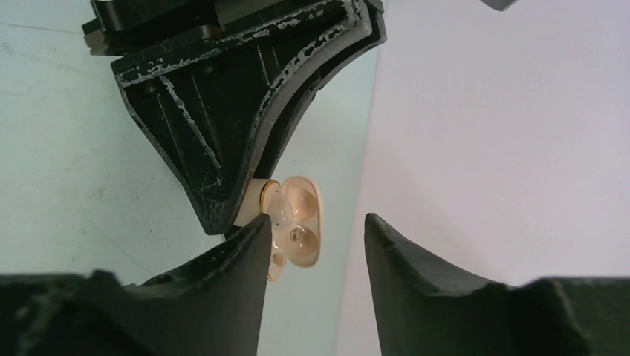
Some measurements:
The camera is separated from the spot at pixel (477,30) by 729 millimeters.
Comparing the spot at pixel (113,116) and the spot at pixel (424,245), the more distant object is the spot at pixel (424,245).
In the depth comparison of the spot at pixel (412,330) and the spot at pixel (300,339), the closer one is the spot at pixel (412,330).
